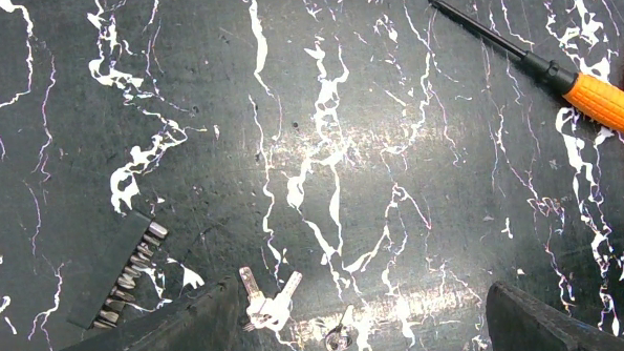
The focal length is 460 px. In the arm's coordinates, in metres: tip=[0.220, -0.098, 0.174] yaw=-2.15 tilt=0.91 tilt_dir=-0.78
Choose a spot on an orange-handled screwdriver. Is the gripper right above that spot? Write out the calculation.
Orange-handled screwdriver: pixel (599, 99)
Spot straight below the gripper: (305, 261)
Gap right in the image ≈ 0.214 m
Gap up in the image ≈ 0.119 m
Image right, in the arm's axes = (cos(yaw), sin(yaw)) = (cos(-2.15), sin(-2.15)) = (-0.547, -0.837)
Image up, in the arm's axes = (-sin(yaw), cos(yaw)) = (0.837, -0.547)
Move = gap right × image right + gap up × image up = 0.214 × (-0.547, -0.837) + 0.119 × (0.837, -0.547) = (-0.017, -0.244) m
New position = tip + move = (0.220, -0.098) + (-0.017, -0.244) = (0.203, -0.342) m
Length of the move = √((-0.017)² + (-0.244)²) = 0.245 m
Lined up (within 0.02 m)? 0.245 ≥ 0.02, so no
